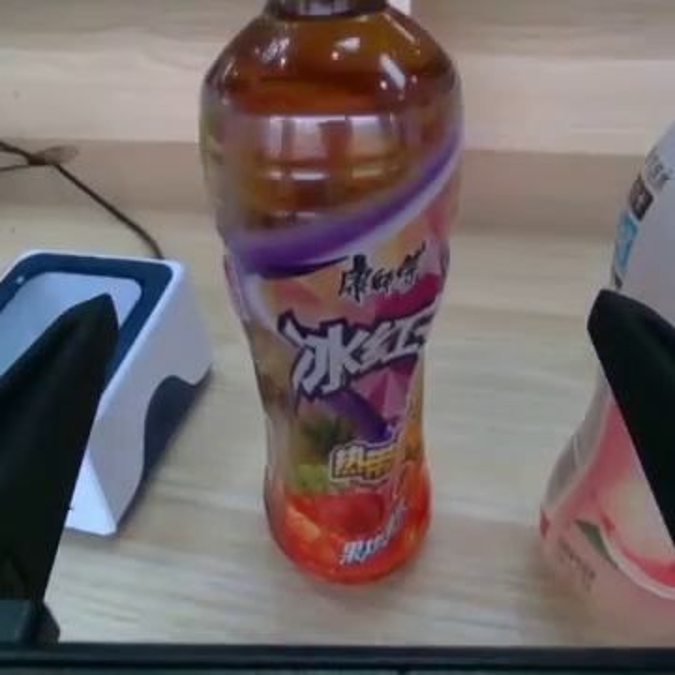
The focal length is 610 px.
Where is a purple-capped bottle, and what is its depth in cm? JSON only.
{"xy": [325, 282], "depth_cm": 14.0}
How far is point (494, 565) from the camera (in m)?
0.242
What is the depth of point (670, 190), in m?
0.126
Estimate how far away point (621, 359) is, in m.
0.112
